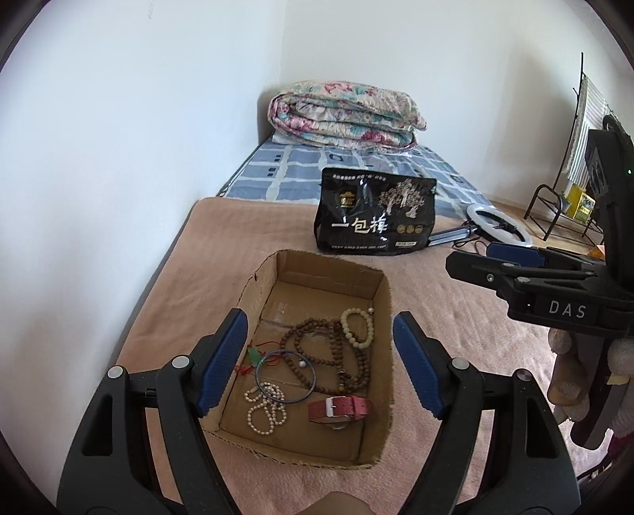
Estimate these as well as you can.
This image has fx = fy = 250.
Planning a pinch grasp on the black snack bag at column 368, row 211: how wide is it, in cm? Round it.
Around 15 centimeters across.
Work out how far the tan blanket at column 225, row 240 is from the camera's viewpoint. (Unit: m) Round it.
Close to 0.45 meters.
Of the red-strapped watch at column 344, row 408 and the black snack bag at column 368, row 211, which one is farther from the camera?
That would be the black snack bag.
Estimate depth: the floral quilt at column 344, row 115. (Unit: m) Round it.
Close to 0.98 meters.
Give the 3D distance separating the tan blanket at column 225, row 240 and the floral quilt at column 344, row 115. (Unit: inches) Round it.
Around 33 inches.
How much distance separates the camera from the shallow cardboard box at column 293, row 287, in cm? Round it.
It's 37 centimeters away.
